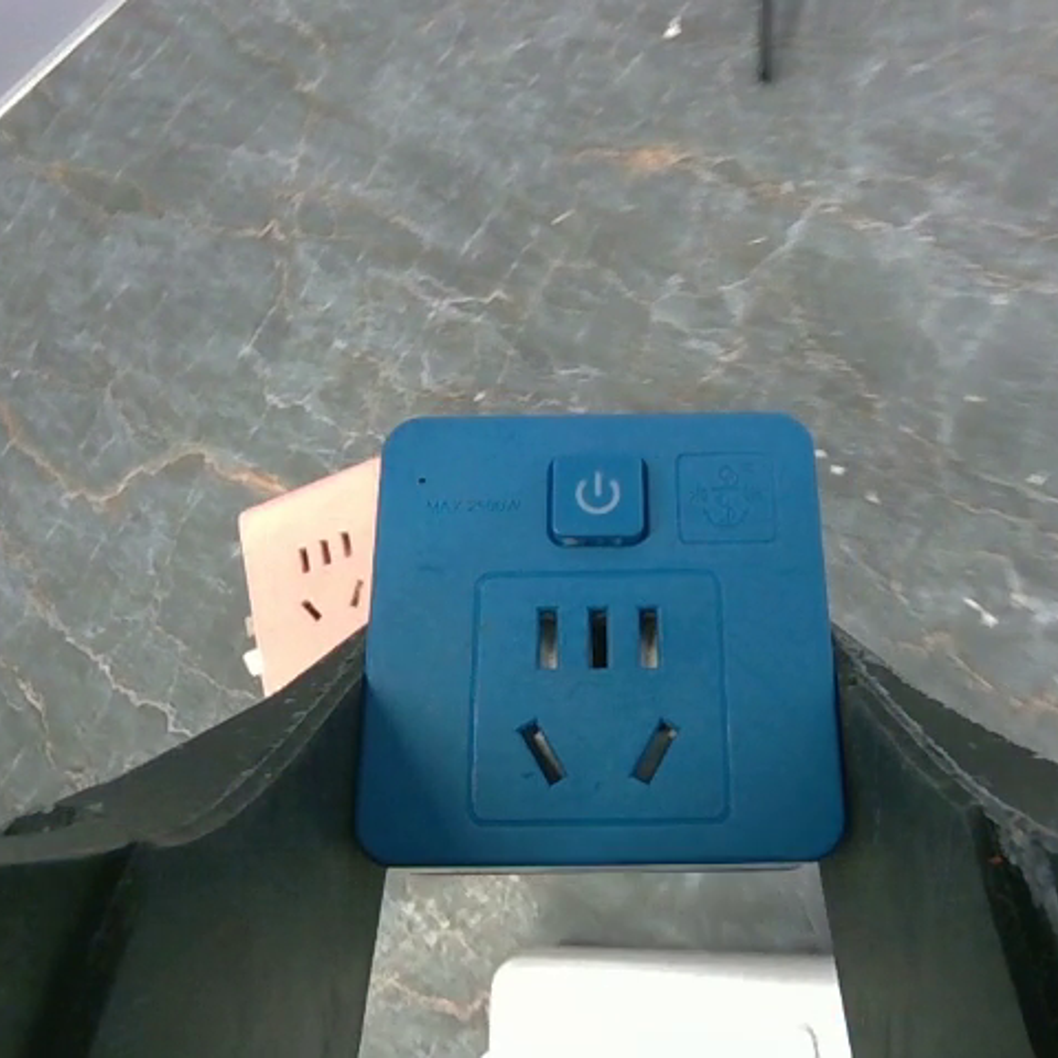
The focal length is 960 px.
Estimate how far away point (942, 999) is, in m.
0.084
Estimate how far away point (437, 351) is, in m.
0.335
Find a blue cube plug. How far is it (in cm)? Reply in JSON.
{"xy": [602, 732], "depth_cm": 11.4}
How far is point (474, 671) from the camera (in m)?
0.117
